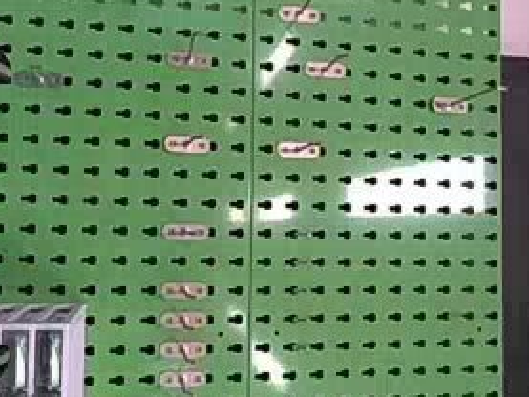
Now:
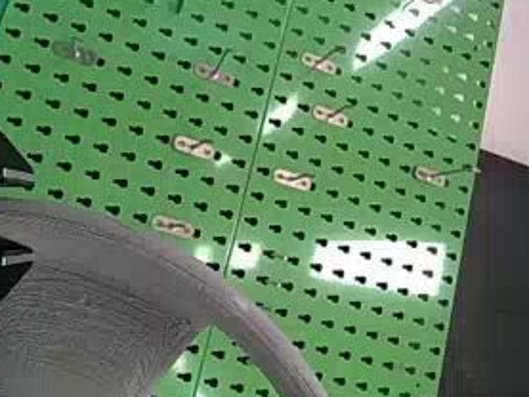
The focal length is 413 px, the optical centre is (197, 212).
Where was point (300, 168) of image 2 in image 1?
[305, 135]
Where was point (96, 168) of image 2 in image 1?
[93, 194]
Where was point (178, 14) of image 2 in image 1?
[135, 4]
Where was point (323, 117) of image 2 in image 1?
[317, 73]
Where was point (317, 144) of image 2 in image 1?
[317, 103]
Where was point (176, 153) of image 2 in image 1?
[170, 155]
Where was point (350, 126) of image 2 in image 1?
[349, 75]
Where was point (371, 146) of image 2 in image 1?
[377, 89]
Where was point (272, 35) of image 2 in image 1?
out of view
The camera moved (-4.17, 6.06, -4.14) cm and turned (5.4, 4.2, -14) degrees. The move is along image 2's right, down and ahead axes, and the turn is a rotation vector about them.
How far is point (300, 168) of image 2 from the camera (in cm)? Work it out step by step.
Same point in image 1: (305, 135)
Lens distortion: small
With the camera's turn undone = (305, 135) rotated by (-5.4, -4.2, 14) degrees = (283, 199)
Shift in y = 199 - 168 = 31 px
Pixels from centre = 199 - 212 = -13 px
Depth = (focal length · move down - pixels from centre · move ahead) / shift = (413 · 6.06 - (-13) · (-4.14)) / 31 = (2502.78 - 53.82) / 31 = 2448.96 / 31 = 79.0 cm
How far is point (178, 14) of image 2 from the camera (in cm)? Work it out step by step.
Same point in image 1: (135, 4)
Lens distortion: small
With the camera's turn undone = (135, 4) rotated by (-5.4, -4.2, 14) degrees = (153, 37)
Shift in x = 153 - 178 = -25 px
Pixels from centre = 153 - 197 = -44 px
Depth = (focal length · move right - pixels from centre · move ahead) / shift = (413 · (-4.17) - (-44) · (-4.14)) / (-25) = (-1722.21 - 182.16) / (-25) = -1904.37 / (-25) = 76.2 cm
